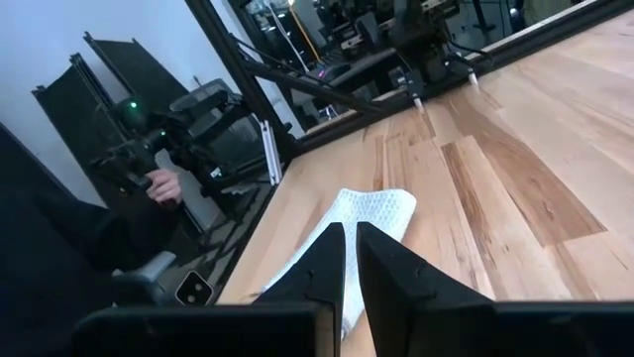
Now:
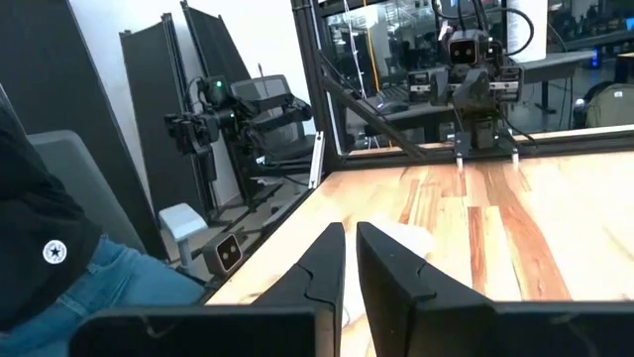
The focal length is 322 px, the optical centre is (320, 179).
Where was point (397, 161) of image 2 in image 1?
[355, 124]
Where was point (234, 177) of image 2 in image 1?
[208, 197]
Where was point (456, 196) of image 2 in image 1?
[425, 140]
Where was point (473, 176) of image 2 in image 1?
[435, 112]
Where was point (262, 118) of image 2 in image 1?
[200, 127]
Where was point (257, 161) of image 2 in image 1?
[211, 175]
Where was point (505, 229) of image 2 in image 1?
[488, 157]
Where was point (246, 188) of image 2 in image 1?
[224, 204]
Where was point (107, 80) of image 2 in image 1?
[34, 144]
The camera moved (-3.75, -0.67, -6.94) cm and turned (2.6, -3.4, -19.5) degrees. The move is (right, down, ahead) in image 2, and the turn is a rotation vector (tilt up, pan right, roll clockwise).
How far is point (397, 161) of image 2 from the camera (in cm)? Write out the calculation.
In image 1: (355, 124)
Lens distortion: small
Without the rotation = (355, 124) rotated by (-2.6, 3.4, 19.5) degrees = (388, 156)
Parallax in x = 388 - 397 = -9 px, too small to triangulate
Depth by eye: about 77.4 cm
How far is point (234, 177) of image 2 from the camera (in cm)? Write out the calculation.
In image 1: (208, 197)
Lens distortion: small
Without the rotation = (208, 197) rotated by (-2.6, 3.4, 19.5) degrees = (227, 176)
Parallax in x = 227 - 234 = -7 px, too small to triangulate
Depth by eye: about 271.8 cm
